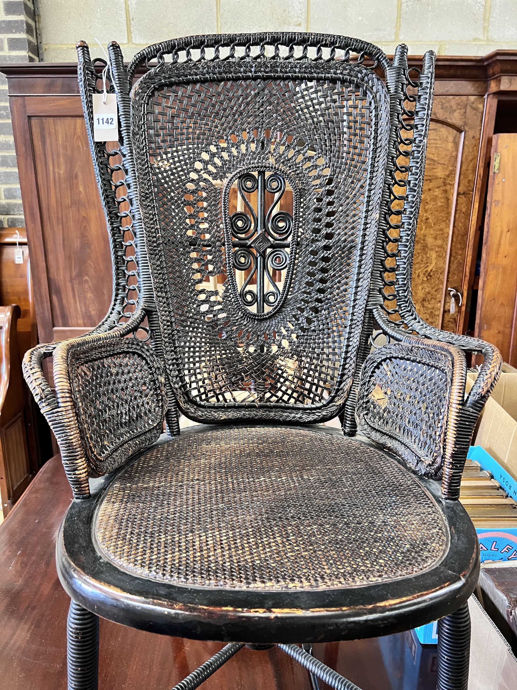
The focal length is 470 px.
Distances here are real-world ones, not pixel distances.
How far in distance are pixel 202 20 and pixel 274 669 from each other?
264cm

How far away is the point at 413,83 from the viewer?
911mm

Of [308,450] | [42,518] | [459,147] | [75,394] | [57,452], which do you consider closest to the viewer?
[75,394]

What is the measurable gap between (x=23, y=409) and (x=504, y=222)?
2.25m

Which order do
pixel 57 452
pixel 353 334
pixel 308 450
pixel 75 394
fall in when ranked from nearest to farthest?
pixel 75 394 < pixel 308 450 < pixel 353 334 < pixel 57 452

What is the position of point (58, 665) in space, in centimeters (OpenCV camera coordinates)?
(-43, 70, 102)

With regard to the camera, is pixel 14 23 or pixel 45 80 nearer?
pixel 45 80

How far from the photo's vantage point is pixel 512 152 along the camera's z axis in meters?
1.85

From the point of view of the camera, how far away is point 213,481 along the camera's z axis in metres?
0.70

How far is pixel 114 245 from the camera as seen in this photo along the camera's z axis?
3.06 feet

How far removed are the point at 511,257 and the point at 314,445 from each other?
5.10 ft

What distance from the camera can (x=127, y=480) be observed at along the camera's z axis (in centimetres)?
71

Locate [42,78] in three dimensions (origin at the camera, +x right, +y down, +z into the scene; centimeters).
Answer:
(-80, -99, 175)

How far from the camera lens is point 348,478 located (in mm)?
708

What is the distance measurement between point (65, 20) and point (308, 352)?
2.29 metres

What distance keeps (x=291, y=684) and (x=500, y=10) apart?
295 centimetres

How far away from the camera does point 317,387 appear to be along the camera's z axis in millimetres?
998

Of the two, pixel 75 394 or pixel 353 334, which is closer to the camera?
pixel 75 394

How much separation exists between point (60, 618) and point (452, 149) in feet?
6.75

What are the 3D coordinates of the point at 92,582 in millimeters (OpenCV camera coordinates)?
(-183, 263, 519)

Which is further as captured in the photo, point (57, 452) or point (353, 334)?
point (57, 452)

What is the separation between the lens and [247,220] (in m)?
0.99

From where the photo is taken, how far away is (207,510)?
625 mm
